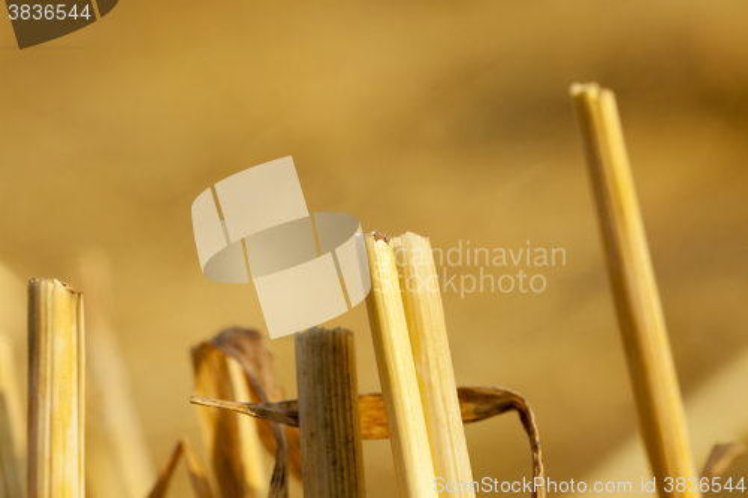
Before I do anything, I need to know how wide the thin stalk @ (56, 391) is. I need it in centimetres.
0.4
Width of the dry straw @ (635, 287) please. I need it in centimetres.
0.3
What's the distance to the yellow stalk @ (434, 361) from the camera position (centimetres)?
6.4
